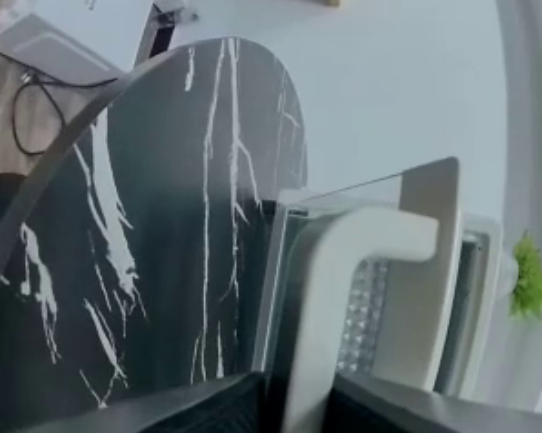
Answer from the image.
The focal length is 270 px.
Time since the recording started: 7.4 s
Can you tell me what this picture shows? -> A close view from a gripper shows a pale appliance-like object with a curved white handle beside a round dark table with white marble-like veins, with a white surface and a bit of greenery in the background.
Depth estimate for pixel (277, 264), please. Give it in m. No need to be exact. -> roughly 0.29 m
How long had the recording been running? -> It had been running for 7.4 seconds.
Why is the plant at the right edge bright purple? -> It isn't purple; the plant at the right edge is green.
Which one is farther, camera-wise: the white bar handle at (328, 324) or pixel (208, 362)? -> pixel (208, 362)
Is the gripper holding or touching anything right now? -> The white handle runs between the dark gripper fingers, though it's hard to tell whether they are actually gripping it.
